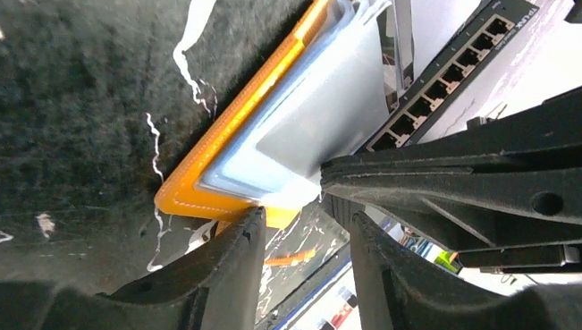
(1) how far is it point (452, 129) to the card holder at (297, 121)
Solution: I get 17.6 centimetres.
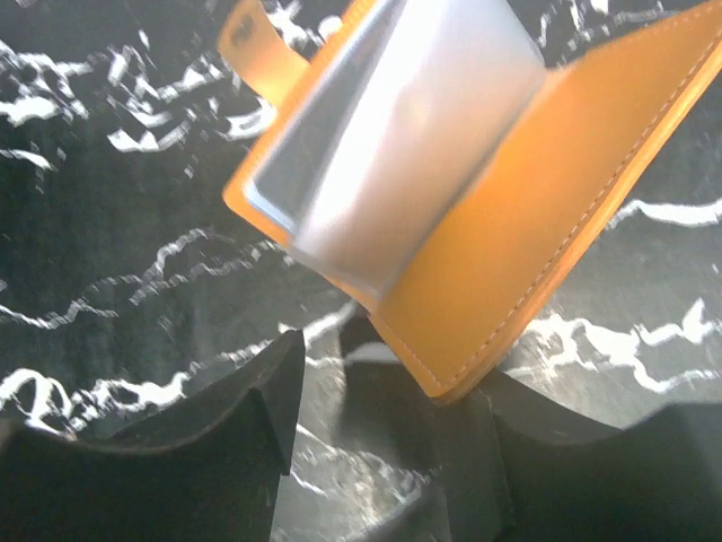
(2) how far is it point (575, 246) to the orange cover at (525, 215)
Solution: I get 2.2 centimetres.
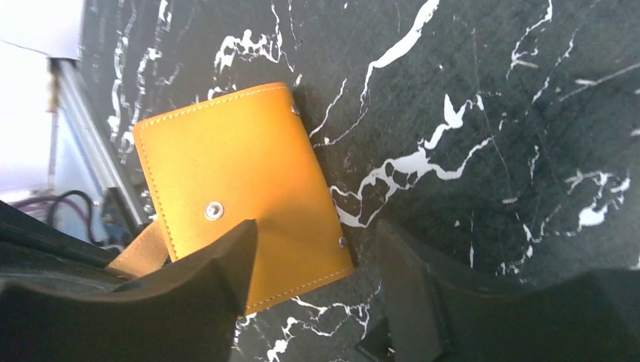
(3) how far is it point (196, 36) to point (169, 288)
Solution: I get 21.2 centimetres.
